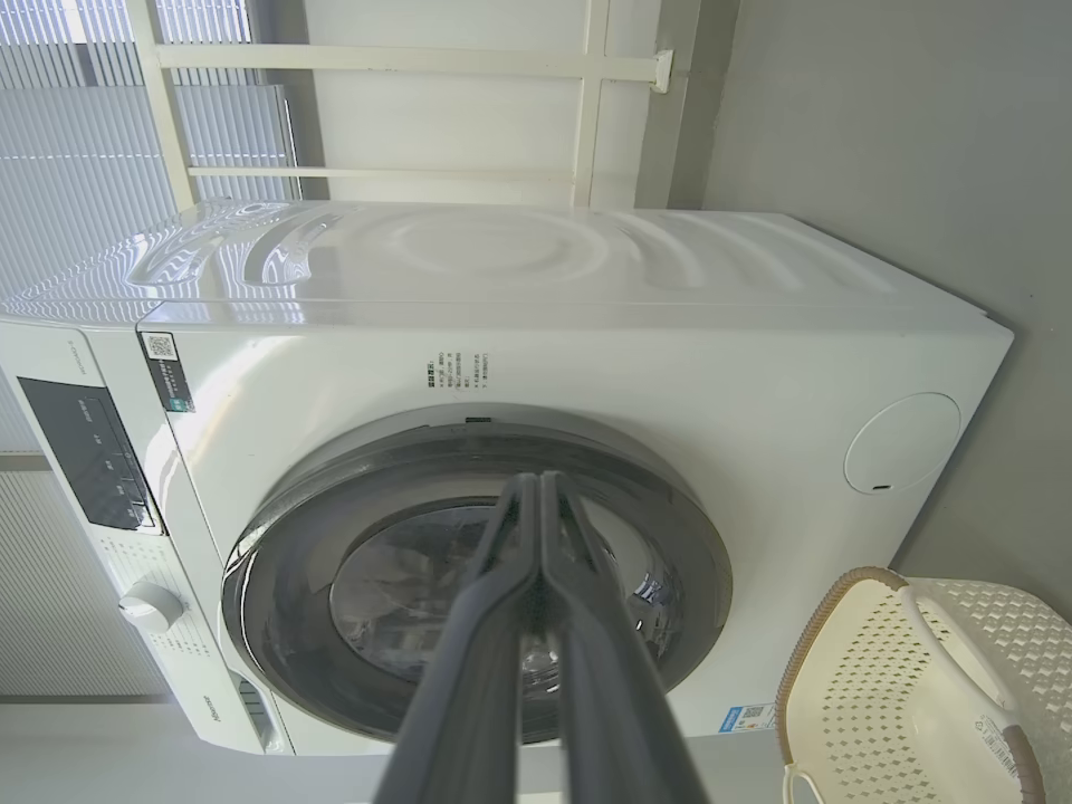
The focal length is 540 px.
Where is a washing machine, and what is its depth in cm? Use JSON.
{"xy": [302, 370], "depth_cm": 37.9}
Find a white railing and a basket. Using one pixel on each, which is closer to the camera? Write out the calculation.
White railing: pixel (590, 65), depth ≈ 95.6 cm
Basket: pixel (1021, 699), depth ≈ 30.6 cm
Depths: 30.6 < 95.6
Answer: basket
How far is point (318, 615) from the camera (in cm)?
49.3
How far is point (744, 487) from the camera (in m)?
0.465
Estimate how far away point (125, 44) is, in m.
0.944
